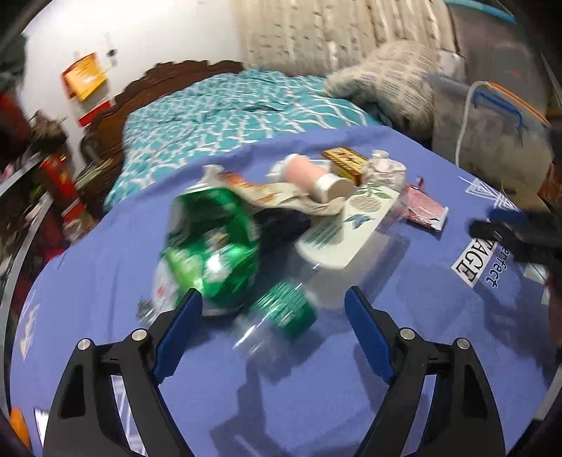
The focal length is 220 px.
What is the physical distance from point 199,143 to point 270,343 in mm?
734

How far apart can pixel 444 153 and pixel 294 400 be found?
711 millimetres

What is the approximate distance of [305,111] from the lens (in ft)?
2.092

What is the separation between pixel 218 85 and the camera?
1515mm

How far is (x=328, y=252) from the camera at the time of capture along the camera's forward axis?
0.486ft

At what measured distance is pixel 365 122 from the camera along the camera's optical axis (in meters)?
0.578

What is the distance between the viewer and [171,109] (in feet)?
4.292

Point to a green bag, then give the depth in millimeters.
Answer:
(214,246), 172 millimeters

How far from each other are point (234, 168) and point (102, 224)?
338 mm

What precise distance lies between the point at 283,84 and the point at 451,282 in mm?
1636

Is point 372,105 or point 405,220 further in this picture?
point 372,105

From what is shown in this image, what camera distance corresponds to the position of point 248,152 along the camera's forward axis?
0.424m

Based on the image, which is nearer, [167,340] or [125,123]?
[167,340]

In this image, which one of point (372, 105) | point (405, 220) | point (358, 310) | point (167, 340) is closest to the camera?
point (167, 340)

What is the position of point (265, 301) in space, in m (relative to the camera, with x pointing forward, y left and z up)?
(0.142, 0.007, -0.044)

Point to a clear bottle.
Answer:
(281, 309)

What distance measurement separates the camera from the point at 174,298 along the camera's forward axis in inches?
6.72

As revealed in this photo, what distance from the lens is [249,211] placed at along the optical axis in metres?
0.172

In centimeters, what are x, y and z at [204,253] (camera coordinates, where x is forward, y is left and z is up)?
(17.2, 5.9, -1.5)
